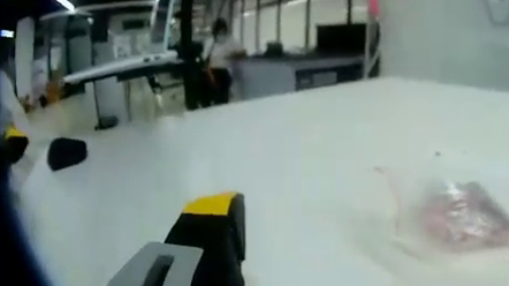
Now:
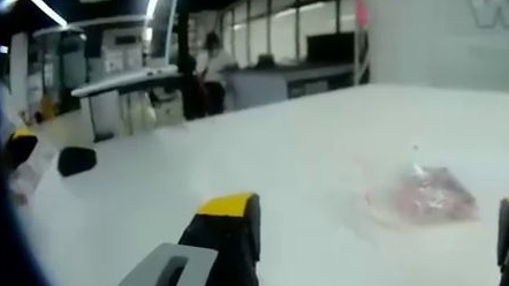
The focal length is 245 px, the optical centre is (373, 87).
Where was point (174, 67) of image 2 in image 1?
[173, 53]
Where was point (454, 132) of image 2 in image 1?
[475, 135]
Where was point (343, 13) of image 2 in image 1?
[355, 3]
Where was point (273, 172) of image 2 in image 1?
[275, 177]
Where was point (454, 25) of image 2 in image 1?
[467, 21]
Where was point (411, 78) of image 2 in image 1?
[421, 73]
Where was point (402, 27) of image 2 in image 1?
[414, 20]
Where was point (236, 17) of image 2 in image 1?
[246, 4]
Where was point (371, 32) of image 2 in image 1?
[383, 24]
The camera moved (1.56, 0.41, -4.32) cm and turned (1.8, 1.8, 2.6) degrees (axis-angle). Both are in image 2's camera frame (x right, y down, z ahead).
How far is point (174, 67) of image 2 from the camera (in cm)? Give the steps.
Match in image 1: (173, 53)
Lens distortion: too large to triangulate
Estimated depth ≈ 38.9 cm
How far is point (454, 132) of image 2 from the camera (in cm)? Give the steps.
Match in image 1: (475, 135)
Lens distortion: too large to triangulate
Estimated depth ≈ 44.1 cm
